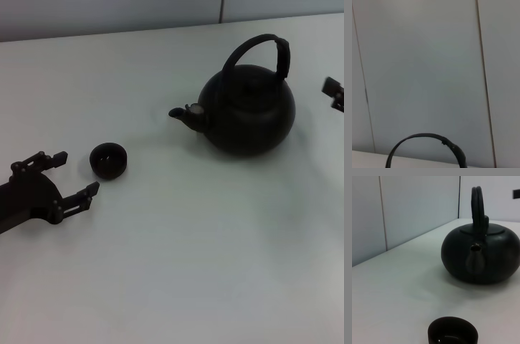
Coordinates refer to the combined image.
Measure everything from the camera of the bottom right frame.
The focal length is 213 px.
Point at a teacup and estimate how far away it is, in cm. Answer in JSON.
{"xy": [453, 330], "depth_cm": 24.4}
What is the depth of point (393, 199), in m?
0.526
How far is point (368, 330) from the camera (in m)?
0.277
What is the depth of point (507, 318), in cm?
27.9
